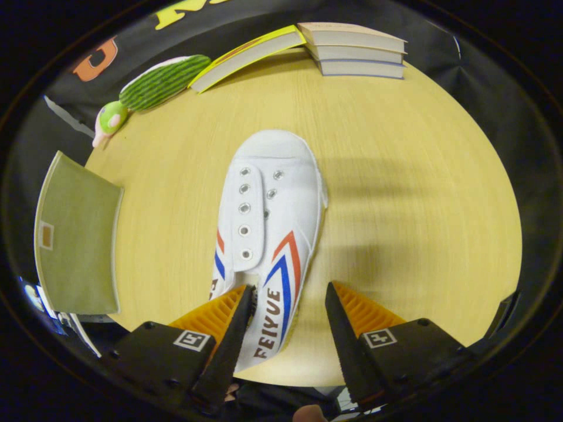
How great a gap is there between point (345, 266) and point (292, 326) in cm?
7.9

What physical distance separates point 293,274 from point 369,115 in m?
0.23

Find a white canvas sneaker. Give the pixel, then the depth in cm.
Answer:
(267, 234), 13.6 cm

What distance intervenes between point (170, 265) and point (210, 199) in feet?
0.34

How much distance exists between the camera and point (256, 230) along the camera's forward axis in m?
0.14

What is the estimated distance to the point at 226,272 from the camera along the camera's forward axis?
0.13 m

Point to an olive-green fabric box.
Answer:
(79,234)

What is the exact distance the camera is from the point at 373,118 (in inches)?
7.66

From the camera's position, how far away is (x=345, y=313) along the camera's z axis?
94 mm

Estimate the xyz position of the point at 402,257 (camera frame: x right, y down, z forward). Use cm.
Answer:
(10.6, 4.7, 13.8)

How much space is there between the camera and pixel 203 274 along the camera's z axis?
17.5cm

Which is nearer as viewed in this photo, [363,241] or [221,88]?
[363,241]

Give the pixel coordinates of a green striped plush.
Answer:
(155,88)

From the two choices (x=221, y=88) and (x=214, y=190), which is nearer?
(x=214, y=190)

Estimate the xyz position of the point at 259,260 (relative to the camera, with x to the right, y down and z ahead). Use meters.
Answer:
(-0.016, 0.040, 0.130)

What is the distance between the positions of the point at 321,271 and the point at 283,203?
0.242 feet

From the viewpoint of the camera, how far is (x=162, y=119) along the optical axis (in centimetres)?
32.8

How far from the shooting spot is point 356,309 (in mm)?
98

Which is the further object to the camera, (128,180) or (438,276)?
(128,180)

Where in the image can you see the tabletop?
(404,193)

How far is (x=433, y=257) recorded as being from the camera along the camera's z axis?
0.419ft
